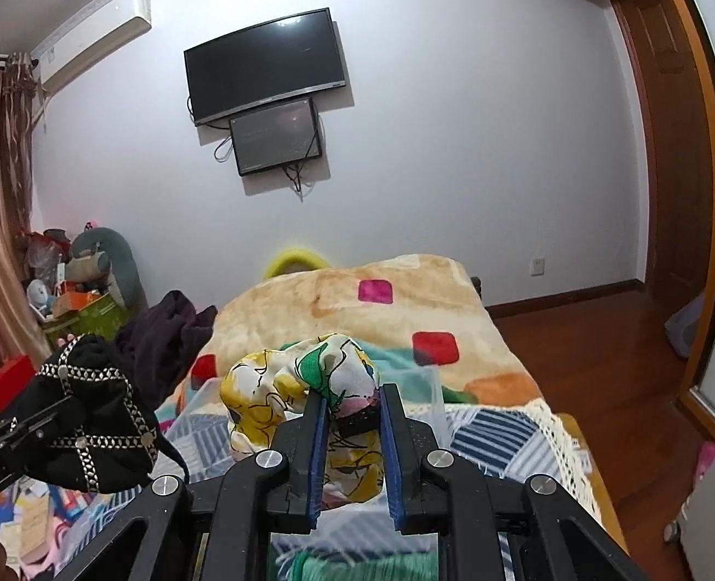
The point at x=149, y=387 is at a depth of 71.4 cm.
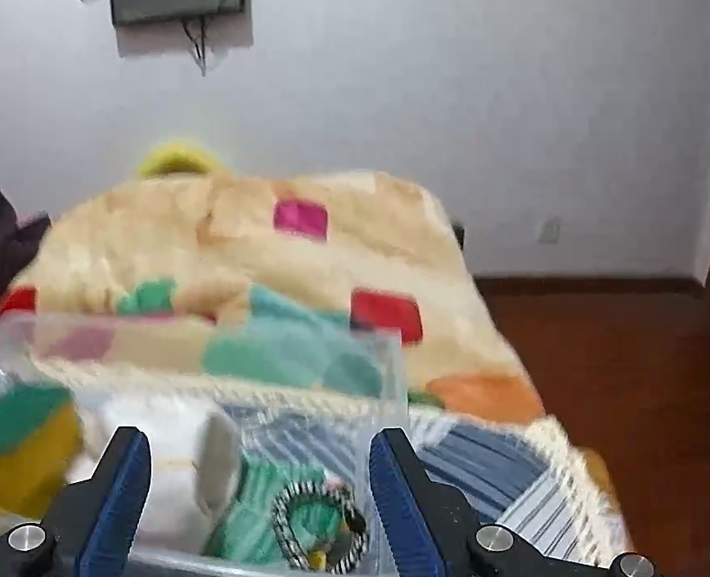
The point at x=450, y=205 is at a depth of 167.2 cm.
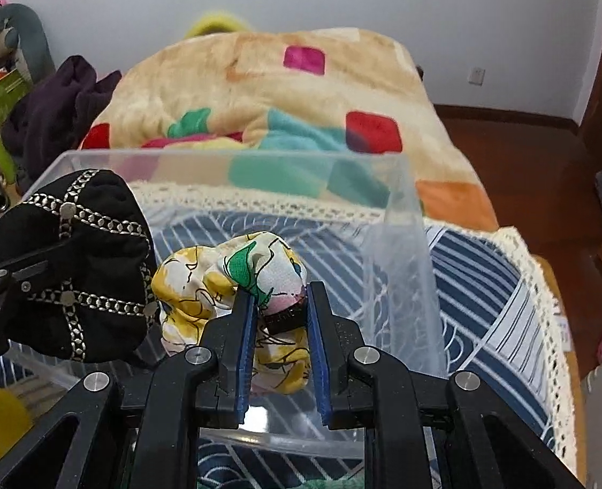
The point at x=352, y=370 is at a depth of 7.9 cm.
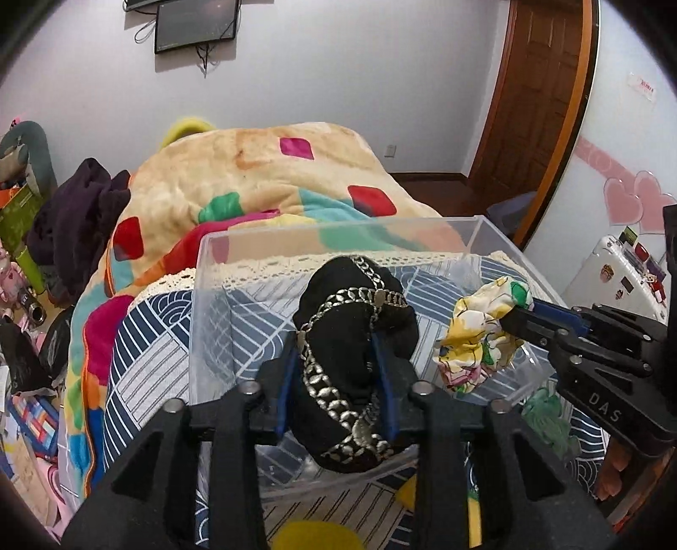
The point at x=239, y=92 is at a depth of 101.5 cm.
